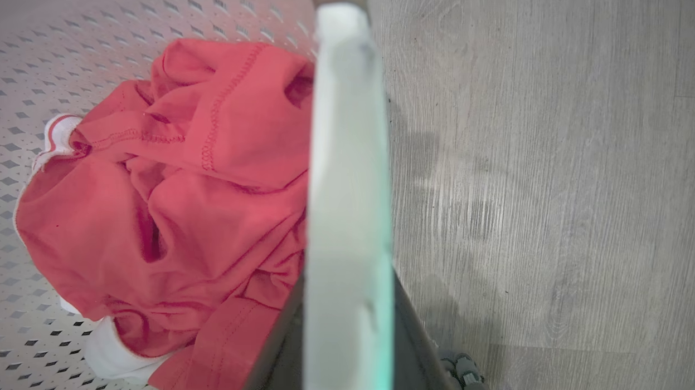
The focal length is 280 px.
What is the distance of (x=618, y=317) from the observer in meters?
0.318

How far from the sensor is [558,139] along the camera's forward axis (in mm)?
318

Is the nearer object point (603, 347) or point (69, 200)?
point (69, 200)

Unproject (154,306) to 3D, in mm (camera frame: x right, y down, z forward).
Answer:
(-110, 63, 152)

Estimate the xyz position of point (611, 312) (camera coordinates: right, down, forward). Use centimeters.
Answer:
(31.5, 14.1, 31.9)

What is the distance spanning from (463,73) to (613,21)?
179mm

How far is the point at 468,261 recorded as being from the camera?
335 mm

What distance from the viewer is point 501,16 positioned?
317 millimetres

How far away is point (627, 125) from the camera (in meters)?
0.305

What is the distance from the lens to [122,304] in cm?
16.0

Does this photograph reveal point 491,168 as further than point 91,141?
Yes

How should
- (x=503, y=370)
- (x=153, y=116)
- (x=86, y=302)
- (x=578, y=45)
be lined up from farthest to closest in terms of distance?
(x=503, y=370) → (x=578, y=45) → (x=86, y=302) → (x=153, y=116)

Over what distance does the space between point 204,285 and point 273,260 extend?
4.0 cm

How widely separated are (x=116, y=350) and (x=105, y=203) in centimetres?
8.6

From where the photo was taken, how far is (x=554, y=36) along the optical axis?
311 mm

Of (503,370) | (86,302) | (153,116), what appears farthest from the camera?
(503,370)

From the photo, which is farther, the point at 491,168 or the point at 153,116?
the point at 491,168

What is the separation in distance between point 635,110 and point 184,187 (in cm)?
45.2

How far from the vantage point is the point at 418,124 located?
338 millimetres

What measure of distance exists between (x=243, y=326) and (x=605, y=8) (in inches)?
18.92

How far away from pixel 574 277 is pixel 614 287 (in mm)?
48

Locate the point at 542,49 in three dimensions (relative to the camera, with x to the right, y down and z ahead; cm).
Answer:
(22.6, -17.0, 31.4)

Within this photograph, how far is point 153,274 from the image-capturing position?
5.46 inches
